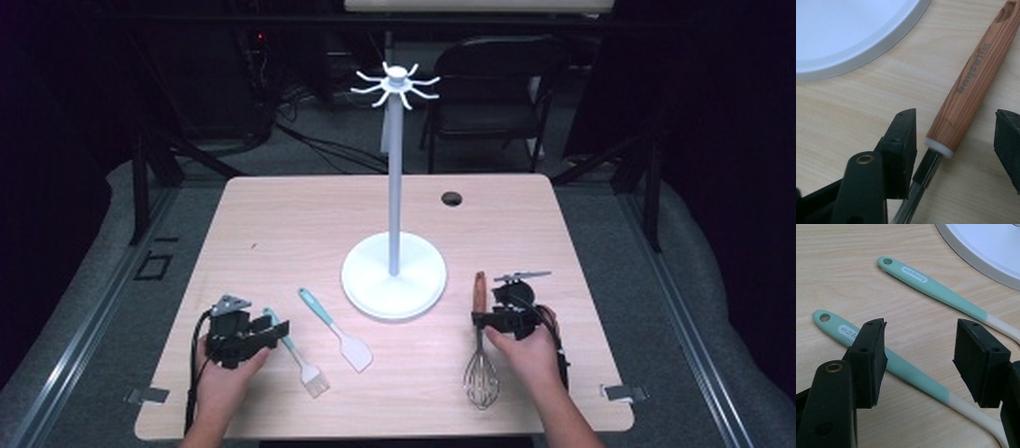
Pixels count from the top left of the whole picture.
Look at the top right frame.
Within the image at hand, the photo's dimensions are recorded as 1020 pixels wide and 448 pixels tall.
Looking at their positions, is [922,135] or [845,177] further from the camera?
[922,135]

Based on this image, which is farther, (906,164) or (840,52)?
(840,52)

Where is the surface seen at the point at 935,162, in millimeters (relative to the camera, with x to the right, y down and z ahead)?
(15, 28, 110)

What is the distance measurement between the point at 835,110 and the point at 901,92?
54mm

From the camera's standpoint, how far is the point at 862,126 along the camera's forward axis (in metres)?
0.154

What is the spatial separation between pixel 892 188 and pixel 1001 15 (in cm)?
12.4

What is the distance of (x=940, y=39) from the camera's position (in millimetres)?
155

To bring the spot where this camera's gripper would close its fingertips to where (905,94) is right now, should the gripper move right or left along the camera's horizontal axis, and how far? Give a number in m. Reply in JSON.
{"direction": "left", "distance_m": 0.027}

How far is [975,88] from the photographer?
0.115 m

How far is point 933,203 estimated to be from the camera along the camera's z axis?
0.122m

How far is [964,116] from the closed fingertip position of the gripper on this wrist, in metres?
0.009

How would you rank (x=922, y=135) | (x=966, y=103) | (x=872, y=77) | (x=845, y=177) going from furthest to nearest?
(x=872, y=77), (x=922, y=135), (x=966, y=103), (x=845, y=177)

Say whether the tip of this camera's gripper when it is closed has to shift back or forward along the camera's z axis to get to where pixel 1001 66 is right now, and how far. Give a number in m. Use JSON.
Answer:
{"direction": "forward", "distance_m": 0.023}

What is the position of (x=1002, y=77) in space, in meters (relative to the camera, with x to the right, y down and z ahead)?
(0.064, -0.023, 0.130)

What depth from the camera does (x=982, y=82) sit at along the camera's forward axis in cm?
11.6

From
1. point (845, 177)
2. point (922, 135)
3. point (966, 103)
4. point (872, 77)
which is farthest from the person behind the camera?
point (872, 77)

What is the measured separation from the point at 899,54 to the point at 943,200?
111 mm

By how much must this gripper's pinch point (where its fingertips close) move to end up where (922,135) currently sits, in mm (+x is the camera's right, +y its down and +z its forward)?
(-16, 10, 27)

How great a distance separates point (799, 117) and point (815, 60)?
4.7 centimetres

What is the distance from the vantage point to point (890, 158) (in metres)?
0.073

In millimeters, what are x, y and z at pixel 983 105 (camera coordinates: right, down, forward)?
(50, -4, 129)

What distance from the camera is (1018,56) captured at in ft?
0.428

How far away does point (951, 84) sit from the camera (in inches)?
5.55

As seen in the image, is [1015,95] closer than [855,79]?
Yes

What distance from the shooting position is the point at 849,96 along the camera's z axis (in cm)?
16.6

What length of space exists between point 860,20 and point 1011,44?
12.1 cm

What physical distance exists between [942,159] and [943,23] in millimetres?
105
